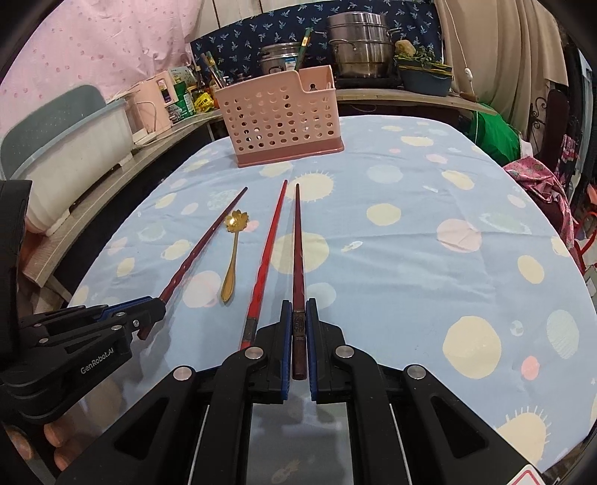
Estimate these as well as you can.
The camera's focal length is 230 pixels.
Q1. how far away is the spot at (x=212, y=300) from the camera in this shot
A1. 18.5 centimeters

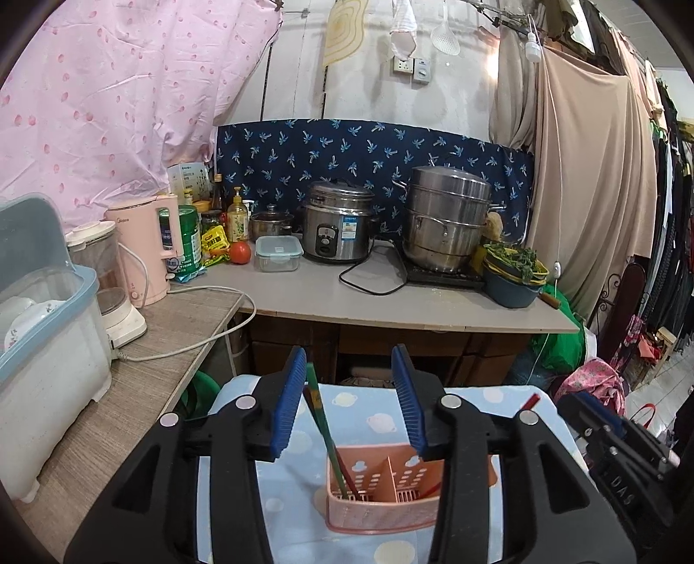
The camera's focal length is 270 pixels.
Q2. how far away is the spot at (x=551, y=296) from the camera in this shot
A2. 79.4 centimeters

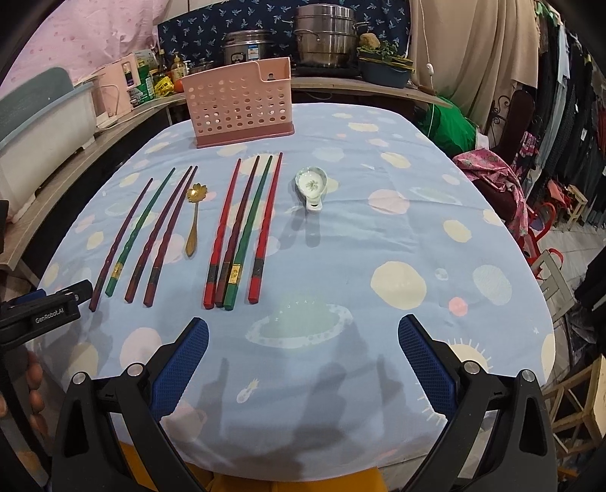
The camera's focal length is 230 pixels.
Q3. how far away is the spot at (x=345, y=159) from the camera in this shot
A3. 31.1 centimeters

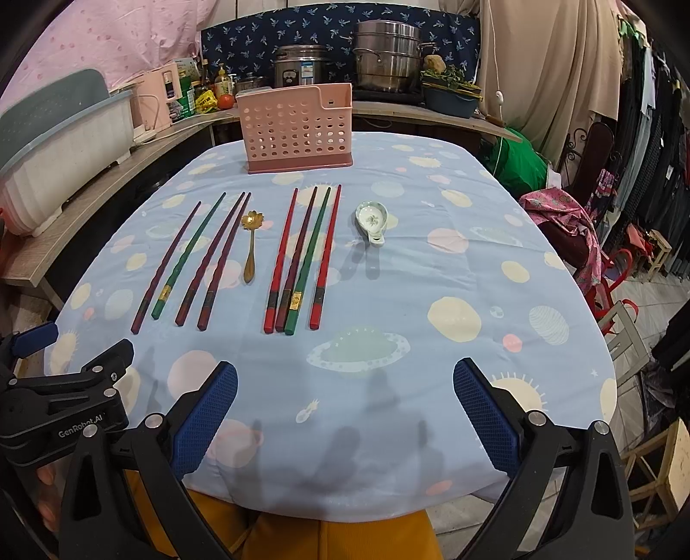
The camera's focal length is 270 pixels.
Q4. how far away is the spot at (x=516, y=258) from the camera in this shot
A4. 26.6 centimeters

